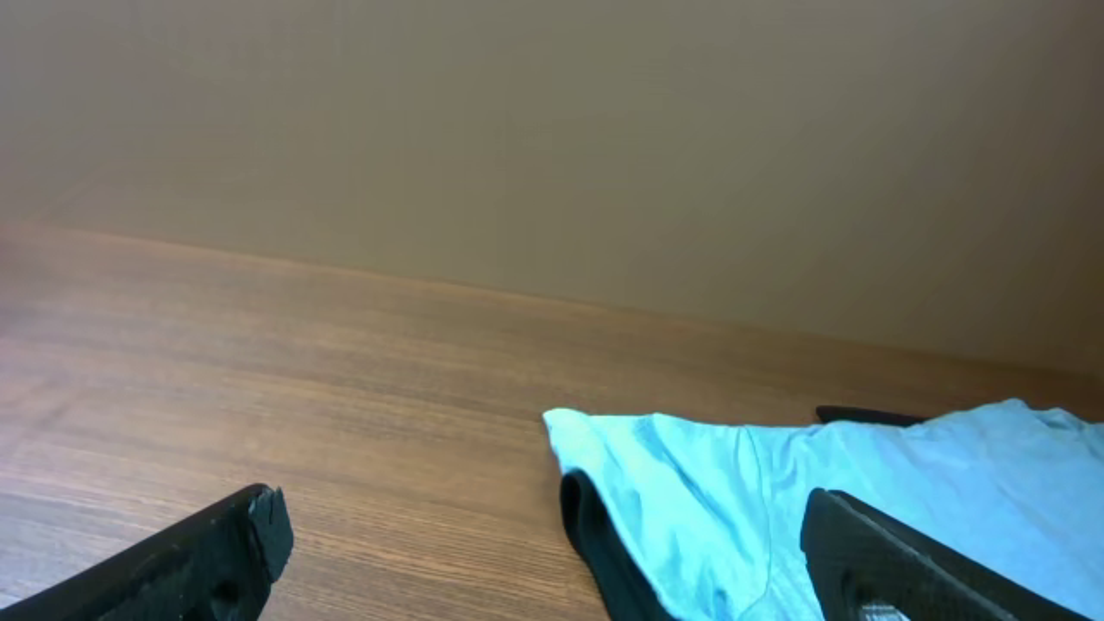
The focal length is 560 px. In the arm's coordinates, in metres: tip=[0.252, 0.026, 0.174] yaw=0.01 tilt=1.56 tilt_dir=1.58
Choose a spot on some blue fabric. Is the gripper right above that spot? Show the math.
Blue fabric: pixel (987, 475)
Where the gripper would land: below the picture
Offset right in the picture ≈ 0.324 m
Offset up in the picture ≈ 0.233 m
Picture right, in the arm's axes = (cos(yaw), sin(yaw)) = (cos(0.01), sin(0.01)) = (1.000, 0.010)
Picture up, in the arm's axes = (-sin(yaw), cos(yaw)) = (-0.010, 1.000)
Move = offset right * picture right + offset up * picture up = 0.324 * (1.000, 0.010) + 0.233 * (-0.010, 1.000) = (0.322, 0.236) m
Goal = tip + move = (0.252, 0.026) + (0.322, 0.236) = (0.574, 0.262) m
Length of the move = sqrt(0.322^2 + 0.236^2) = 0.399 m
Lined up (within 0.02 m)? 0.399 >= 0.02, so no
